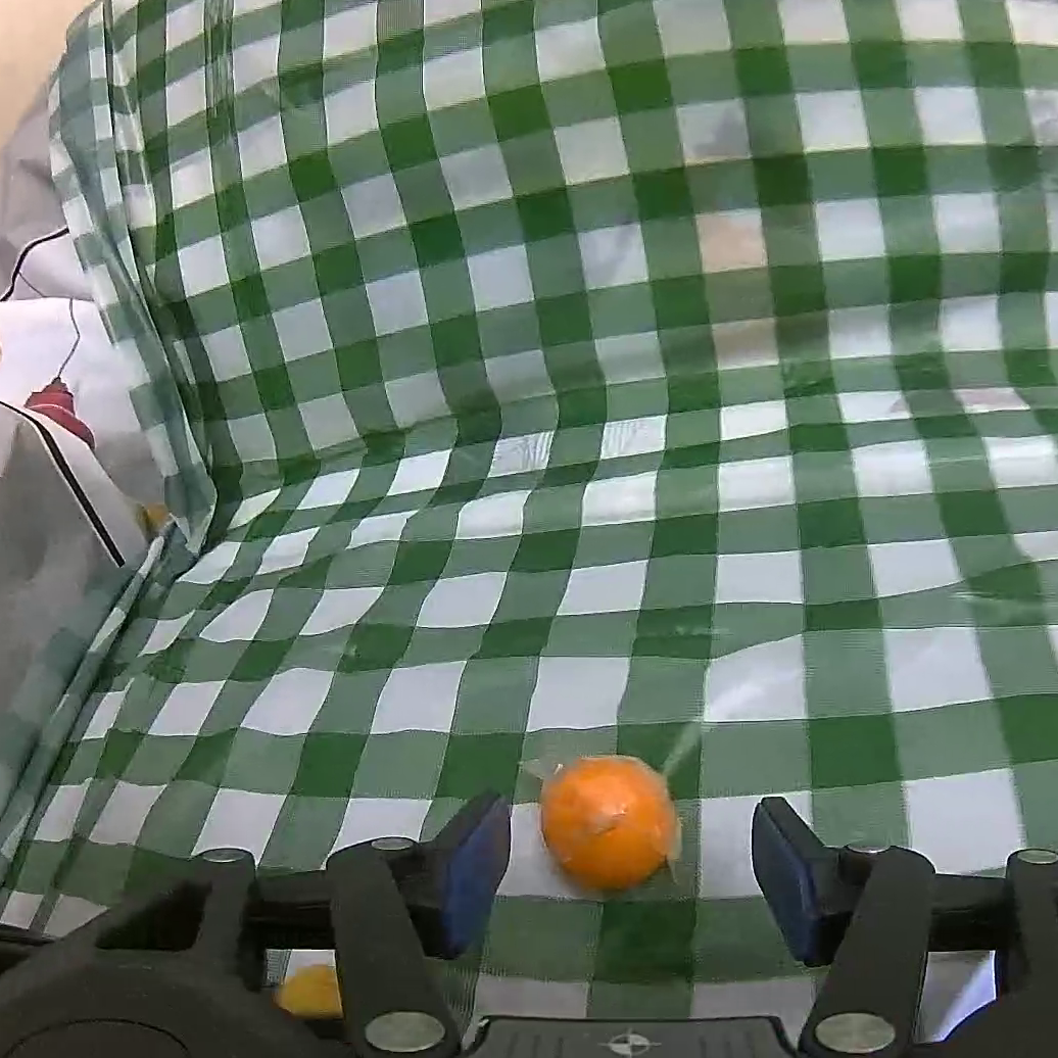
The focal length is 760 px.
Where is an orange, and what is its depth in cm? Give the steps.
Pixel: (607, 811)
Opposite edges: (587, 758), (630, 887)
Apparent span = √((630 - 587)² + (887 - 758)²) = 136 px
Actual span ≈ 3.7 cm
Distance from the camera = focal length · actual span / apparent span = 760 · 3.7 / 136 = 20.7 cm
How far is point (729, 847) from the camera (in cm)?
21.3
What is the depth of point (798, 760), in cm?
22.7
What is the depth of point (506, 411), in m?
0.405
